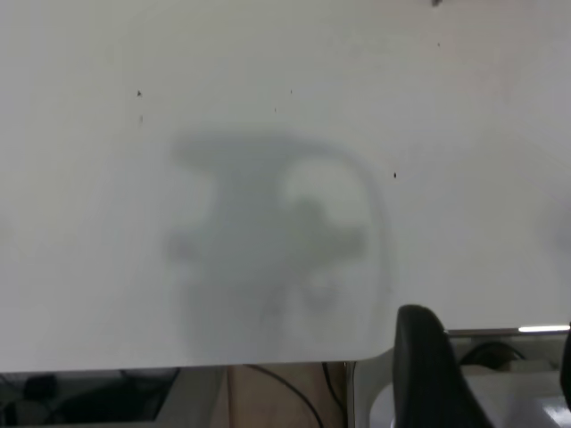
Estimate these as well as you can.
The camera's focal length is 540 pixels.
The camera is separated from the surface at x=511, y=163 by four hundred forty-three millimetres.
The z-distance from the camera to the surface at x=267, y=168 is four hundred forty-eight millimetres.
The vector from the surface at x=214, y=165 to the surface at x=511, y=163 has a length of two hundred forty millimetres.
